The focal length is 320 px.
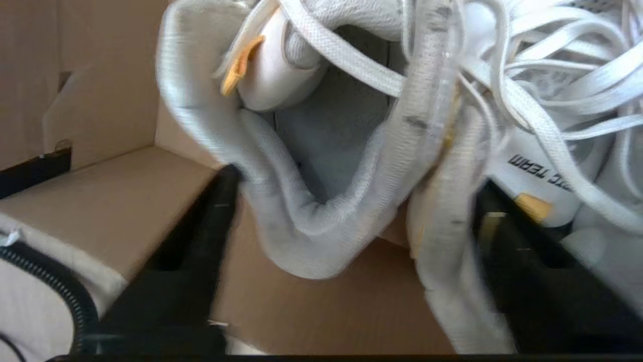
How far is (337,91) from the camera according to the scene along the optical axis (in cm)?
16.1

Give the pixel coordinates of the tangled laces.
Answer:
(542, 75)
